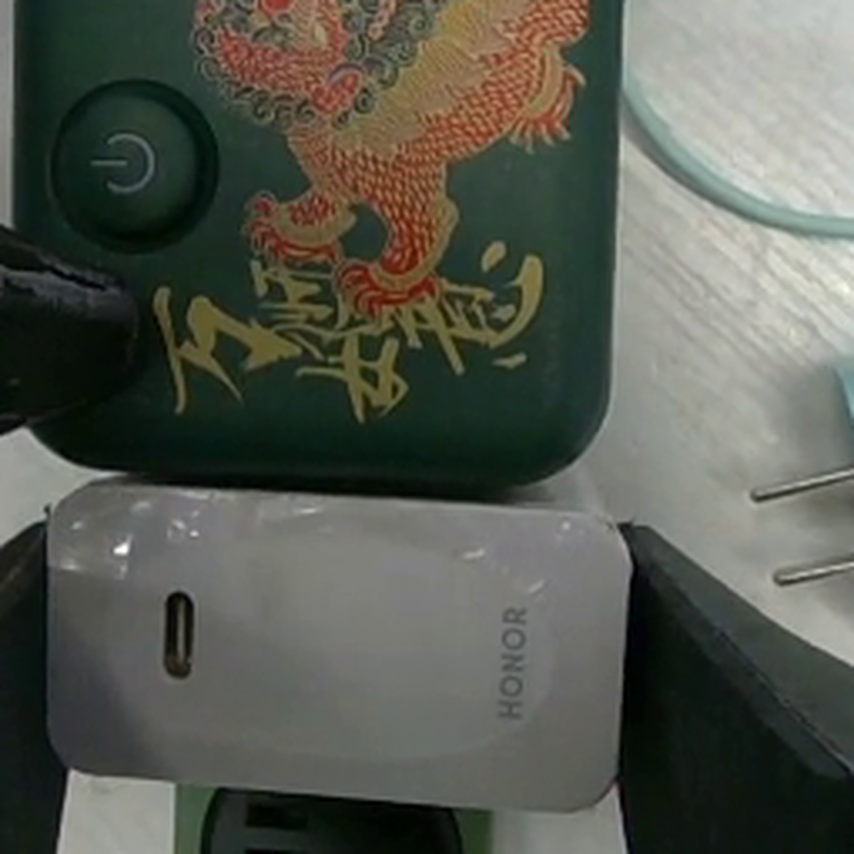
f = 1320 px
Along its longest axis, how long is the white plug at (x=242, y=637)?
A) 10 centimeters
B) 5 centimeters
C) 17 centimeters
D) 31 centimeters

B

